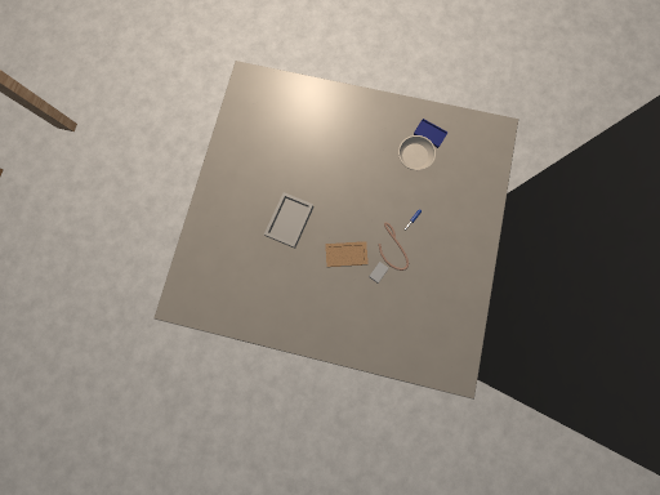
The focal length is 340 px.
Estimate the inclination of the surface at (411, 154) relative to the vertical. 89°
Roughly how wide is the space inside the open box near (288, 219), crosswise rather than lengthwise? 73 millimeters
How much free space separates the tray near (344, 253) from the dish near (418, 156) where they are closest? 237 millimeters
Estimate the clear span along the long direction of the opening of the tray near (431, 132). 79 millimeters
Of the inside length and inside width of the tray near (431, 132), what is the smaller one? 48 millimeters
